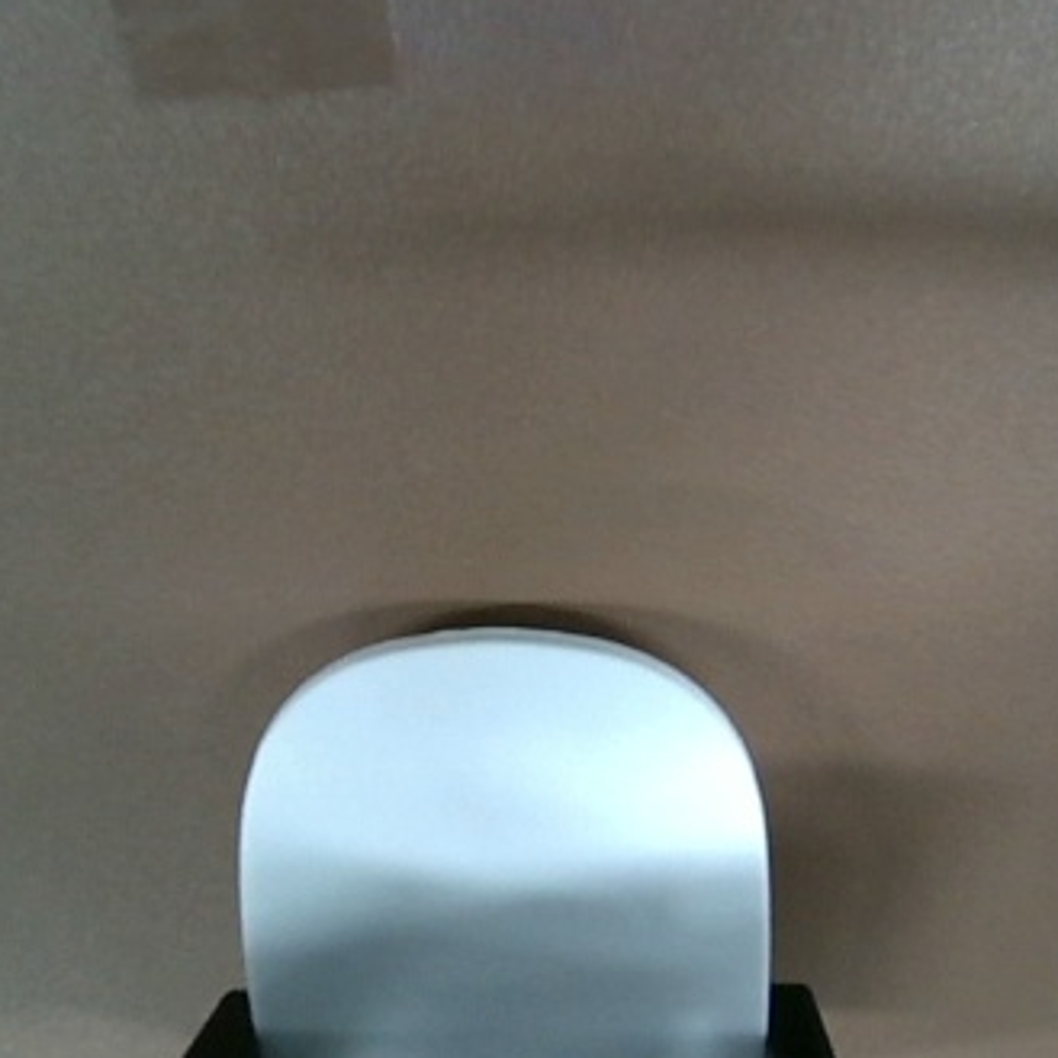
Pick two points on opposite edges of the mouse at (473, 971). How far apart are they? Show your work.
Physical size ≈ 5.8 cm
Edges: (246, 971), (766, 971)
Size in the image = 766 - 246 = 520 px
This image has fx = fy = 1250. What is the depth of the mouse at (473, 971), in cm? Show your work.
Distance = focal length · physical size / size in the image = 1250 · 5.8 / 520 = 13.9 cm
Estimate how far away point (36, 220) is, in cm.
11.6
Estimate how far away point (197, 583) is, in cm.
13.4
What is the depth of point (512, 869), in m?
0.134
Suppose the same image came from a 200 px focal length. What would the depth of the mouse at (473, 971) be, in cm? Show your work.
Distance = focal length · physical size / size in the image = 200 · 5.8 / 520 = 2.2 cm
